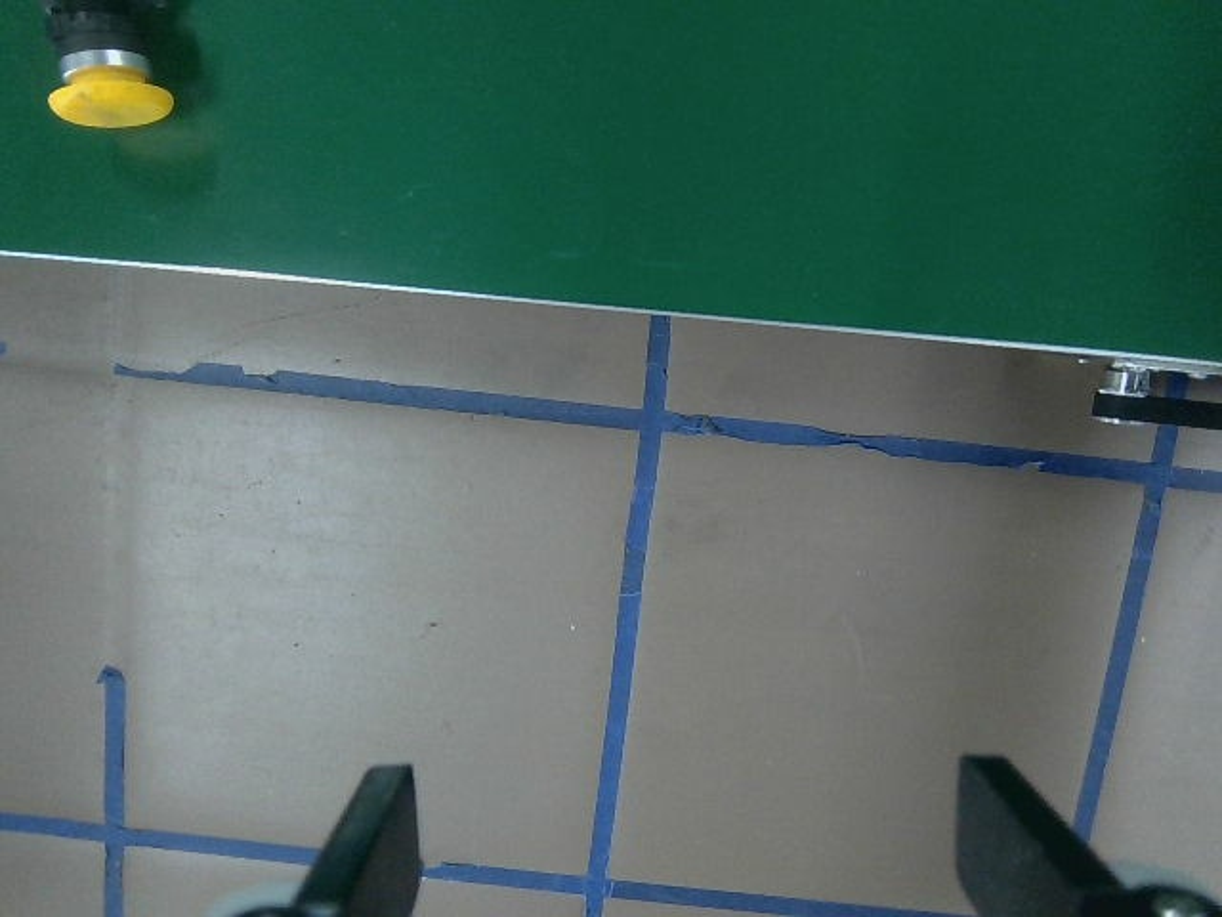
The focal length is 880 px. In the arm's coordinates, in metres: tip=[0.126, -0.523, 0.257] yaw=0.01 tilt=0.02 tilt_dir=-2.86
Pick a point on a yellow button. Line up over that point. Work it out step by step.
Yellow button: at (105, 86)
Going straight down, the gripper lands at: (653, 528)
Error right in the picture ≈ -0.187 m
Error up in the picture ≈ 0.176 m
Picture right, in the arm's axes = (cos(yaw), sin(yaw)) = (cos(0.01), sin(0.01)) = (1.000, 0.010)
Picture up, in the arm's axes = (-sin(yaw), cos(yaw)) = (-0.010, 1.000)
Move = error right × picture right + error up × picture up = -0.187 × (1.000, 0.010) + 0.176 × (-0.010, 1.000) = (-0.189, 0.174) m
Target = tip + move = (0.126, -0.523) + (-0.189, 0.174) = (-0.063, -0.349) m
Length of the move = √((-0.189)² + 0.174²) = 0.257 m
Lined up to begin with (within 0.02 m)? 0.257 ≥ 0.02, so no
